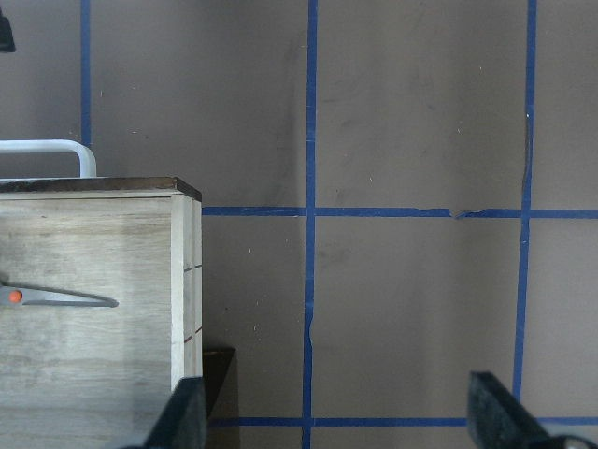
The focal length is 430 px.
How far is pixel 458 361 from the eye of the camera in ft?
1.608

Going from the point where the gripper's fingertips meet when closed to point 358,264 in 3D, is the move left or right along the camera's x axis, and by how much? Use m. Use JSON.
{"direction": "right", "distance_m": 0.052}

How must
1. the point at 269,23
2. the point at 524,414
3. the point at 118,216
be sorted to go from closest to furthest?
the point at 524,414, the point at 118,216, the point at 269,23

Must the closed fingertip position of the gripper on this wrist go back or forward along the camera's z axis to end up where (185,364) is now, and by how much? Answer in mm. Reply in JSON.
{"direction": "forward", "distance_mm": 157}

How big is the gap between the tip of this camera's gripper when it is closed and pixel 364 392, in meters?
0.360

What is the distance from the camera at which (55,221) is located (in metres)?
0.364

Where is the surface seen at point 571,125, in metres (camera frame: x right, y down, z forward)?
(0.297, -0.110, 0.474)

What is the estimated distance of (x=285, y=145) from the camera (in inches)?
18.58

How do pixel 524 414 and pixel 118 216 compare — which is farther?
pixel 118 216

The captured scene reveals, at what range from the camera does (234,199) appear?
1.559 feet

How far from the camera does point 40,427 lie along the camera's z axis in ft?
1.168

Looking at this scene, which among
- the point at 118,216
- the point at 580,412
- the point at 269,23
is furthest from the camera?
the point at 580,412

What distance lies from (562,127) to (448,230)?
0.549 feet

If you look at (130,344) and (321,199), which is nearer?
(130,344)

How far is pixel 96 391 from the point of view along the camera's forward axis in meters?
0.358

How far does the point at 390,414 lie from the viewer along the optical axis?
0.493m

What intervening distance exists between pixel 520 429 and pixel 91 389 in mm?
348

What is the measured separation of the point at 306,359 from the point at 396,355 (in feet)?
0.335

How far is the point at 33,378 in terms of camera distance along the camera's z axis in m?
0.357

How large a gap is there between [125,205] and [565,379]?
503mm

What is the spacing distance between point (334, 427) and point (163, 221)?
0.308m

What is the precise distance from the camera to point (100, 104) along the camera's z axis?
0.467 metres

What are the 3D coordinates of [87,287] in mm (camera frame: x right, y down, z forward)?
(-178, 51, 361)

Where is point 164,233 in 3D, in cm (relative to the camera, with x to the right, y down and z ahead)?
(-11.3, 0.6, 36.3)

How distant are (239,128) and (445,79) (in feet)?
0.750

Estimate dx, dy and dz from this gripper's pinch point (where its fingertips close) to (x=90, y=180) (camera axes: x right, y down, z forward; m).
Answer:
(-0.158, -0.090, 0.140)

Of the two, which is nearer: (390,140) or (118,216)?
(118,216)
